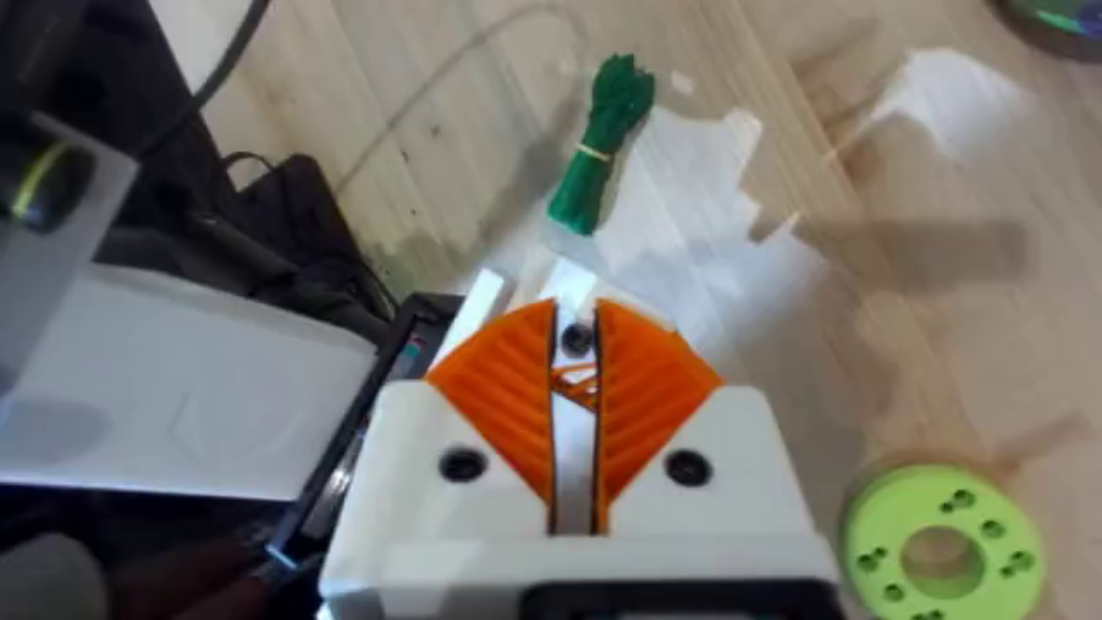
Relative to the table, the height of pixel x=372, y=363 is 17.7cm.
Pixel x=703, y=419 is 27.3cm above the table.
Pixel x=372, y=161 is 0.0cm above the table.
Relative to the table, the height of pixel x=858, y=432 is 0.0cm.
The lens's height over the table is 37.3cm.
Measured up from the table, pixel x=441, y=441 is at 29.0cm.
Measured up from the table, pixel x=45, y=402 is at 26.0cm.
